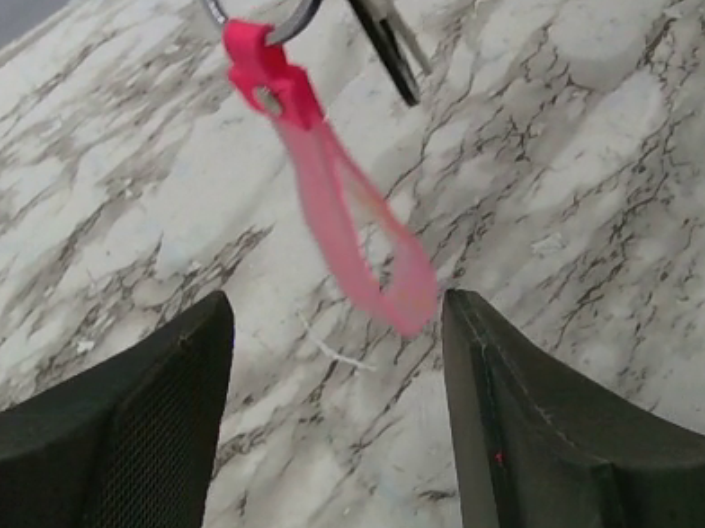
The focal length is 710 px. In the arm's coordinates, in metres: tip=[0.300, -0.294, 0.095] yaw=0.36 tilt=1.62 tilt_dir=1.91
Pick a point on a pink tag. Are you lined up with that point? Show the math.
Pink tag: at (276, 85)
Spot straight below the gripper: (448, 461)
Gap right in the picture ≈ 0.005 m (measured in the arm's xy plane; from this camera angle, the point appears left of the landing spot)
Gap up in the picture ≈ 0.022 m
Picture right, in the arm's axes = (cos(yaw), sin(yaw)) = (cos(0.36), sin(0.36)) = (0.936, 0.352)
Picture up, in the arm's axes = (-sin(yaw), cos(yaw)) = (-0.352, 0.936)
Move = gap right * picture right + gap up * picture up = 0.005 * (0.936, 0.352) + 0.022 * (-0.352, 0.936) = (-0.003, 0.022) m
Target = tip + move = (0.300, -0.294) + (-0.003, 0.022) = (0.297, -0.272) m
Length of the move = sqrt((-0.003)^2 + 0.022^2) = 0.022 m
Lined up (within 0.02 m)? 0.022 >= 0.02, so no
